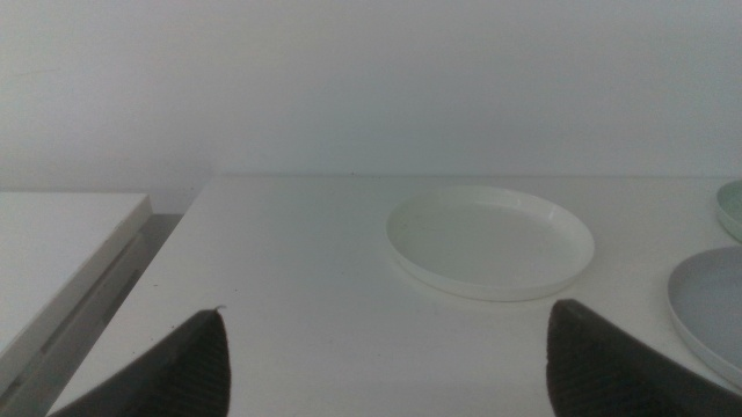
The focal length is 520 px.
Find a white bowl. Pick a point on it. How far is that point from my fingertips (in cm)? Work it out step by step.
Where the fingertips would meet: at (393, 337), depth: about 11.9 cm
White bowl: at (489, 241), depth: about 49.0 cm
Forward = object depth - fingertip depth = 49.0 - 11.9 = 37.1 cm
Right of the fingertips: about 10.2 cm
Down from the fingertips: about 0.0 cm
Distance = sqrt(forward^2 + right^2 + down^2) = sqrt(37.1^2 + 10.2^2 + 0.0^2) = 38.5 cm
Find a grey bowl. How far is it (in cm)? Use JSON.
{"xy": [708, 307], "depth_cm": 40.1}
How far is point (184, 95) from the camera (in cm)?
59.8
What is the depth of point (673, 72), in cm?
58.4
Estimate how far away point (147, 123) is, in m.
0.61
